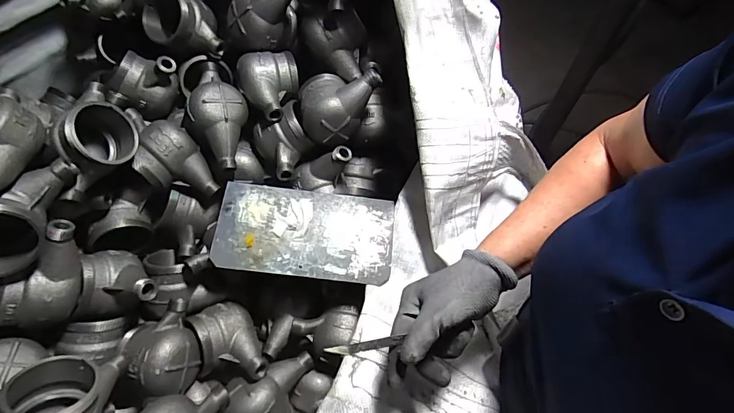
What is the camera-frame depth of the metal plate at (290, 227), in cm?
56.1
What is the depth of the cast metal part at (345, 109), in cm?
58.6
